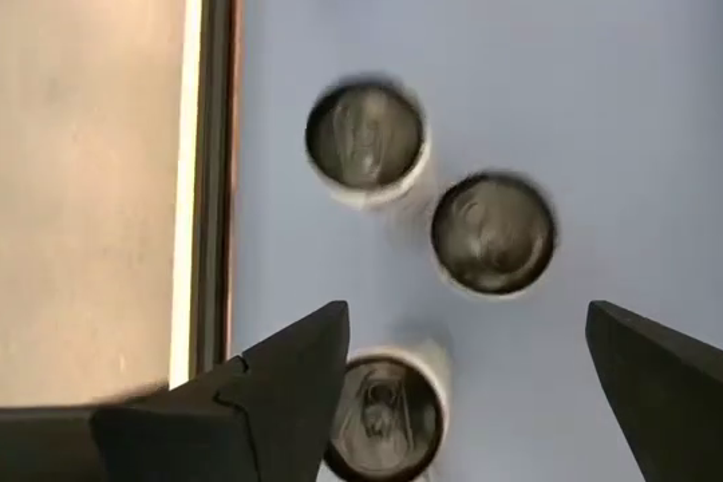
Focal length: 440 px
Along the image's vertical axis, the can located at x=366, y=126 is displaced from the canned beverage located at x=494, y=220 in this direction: up.
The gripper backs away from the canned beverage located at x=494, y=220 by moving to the left.
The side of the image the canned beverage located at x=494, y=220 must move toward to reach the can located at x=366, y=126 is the left.
